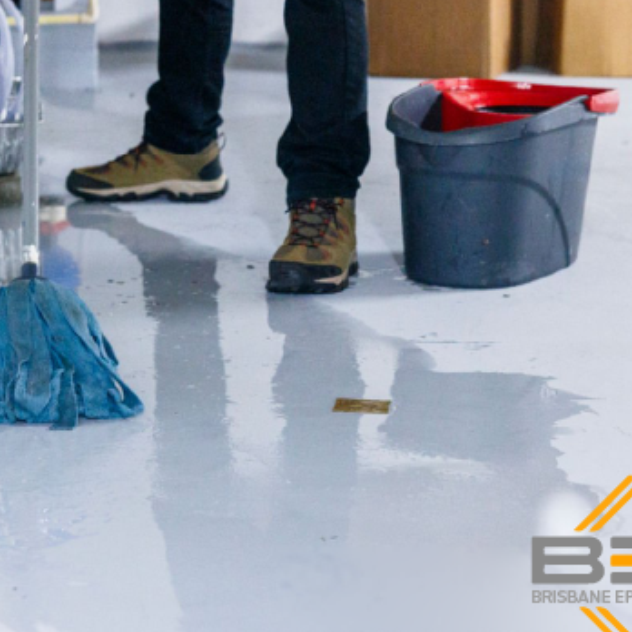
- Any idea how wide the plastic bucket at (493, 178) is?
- Roughly 36 cm
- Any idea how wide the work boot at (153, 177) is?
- Roughly 10 cm
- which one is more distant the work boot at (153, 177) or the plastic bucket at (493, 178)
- The work boot
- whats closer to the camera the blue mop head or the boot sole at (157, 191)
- The blue mop head
